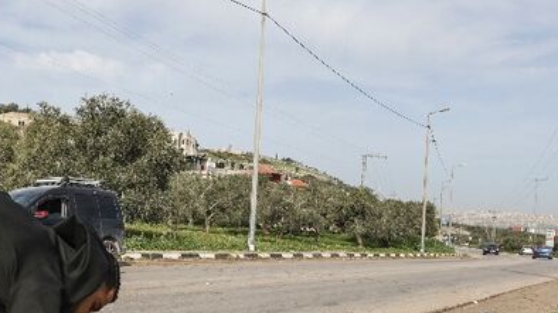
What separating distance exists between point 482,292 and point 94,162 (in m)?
19.3

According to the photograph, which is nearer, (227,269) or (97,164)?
(227,269)

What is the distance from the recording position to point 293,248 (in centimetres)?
3286

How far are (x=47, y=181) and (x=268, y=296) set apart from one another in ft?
20.5

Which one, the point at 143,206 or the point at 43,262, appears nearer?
the point at 43,262

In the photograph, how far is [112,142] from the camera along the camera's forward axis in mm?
29298

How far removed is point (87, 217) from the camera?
13.1m

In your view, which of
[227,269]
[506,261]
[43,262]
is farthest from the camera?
[506,261]

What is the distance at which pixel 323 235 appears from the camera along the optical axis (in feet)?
219

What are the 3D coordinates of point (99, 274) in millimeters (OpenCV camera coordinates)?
(-588, 384, 1917)

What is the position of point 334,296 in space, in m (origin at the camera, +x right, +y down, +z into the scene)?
(1.12, 2.88, 12.42)

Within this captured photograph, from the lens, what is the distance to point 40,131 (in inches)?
1277

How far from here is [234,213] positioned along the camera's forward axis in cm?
5871

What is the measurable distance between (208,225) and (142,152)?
2671 centimetres

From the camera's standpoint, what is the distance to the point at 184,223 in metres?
56.1

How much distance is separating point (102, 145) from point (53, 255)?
2856 centimetres

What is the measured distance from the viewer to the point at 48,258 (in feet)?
5.95

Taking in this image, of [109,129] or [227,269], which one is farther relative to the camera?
[109,129]

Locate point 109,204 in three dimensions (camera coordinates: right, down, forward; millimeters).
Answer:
(-4049, 1146, 14172)

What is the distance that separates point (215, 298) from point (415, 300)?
4603 mm

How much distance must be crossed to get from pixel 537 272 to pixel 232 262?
58.3ft

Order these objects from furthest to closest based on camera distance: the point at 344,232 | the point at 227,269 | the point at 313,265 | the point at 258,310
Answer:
the point at 344,232 → the point at 313,265 → the point at 227,269 → the point at 258,310

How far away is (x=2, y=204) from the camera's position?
193 cm
